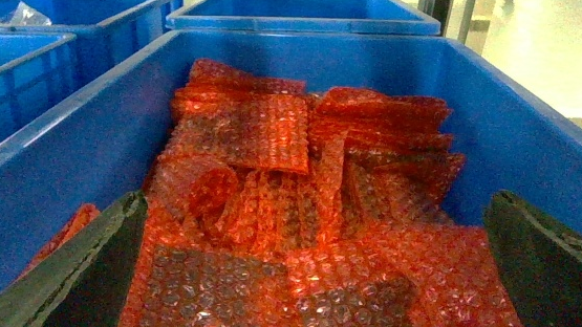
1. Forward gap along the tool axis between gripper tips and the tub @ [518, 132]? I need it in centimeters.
19.4 cm
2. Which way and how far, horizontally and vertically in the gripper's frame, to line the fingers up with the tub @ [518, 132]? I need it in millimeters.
right 175 mm, down 107 mm
